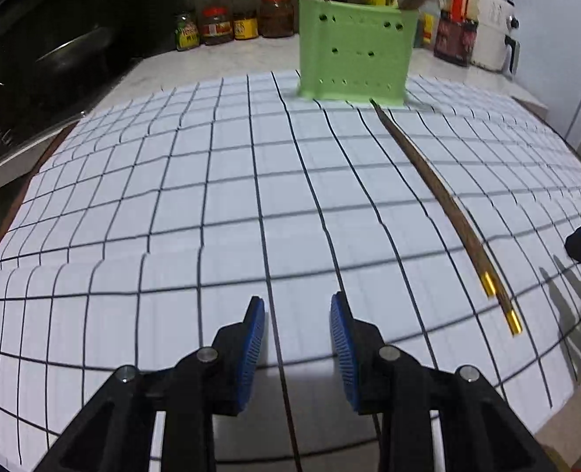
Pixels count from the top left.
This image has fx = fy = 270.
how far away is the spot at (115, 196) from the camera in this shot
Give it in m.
0.199 metres.
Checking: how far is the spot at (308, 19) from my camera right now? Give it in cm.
22.5 centimetres.
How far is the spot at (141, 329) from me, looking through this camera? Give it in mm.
130 millimetres.
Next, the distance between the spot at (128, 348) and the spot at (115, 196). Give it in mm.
138 millimetres.
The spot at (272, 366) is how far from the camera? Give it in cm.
12.1 centimetres.
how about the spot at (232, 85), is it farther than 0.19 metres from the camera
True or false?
True.
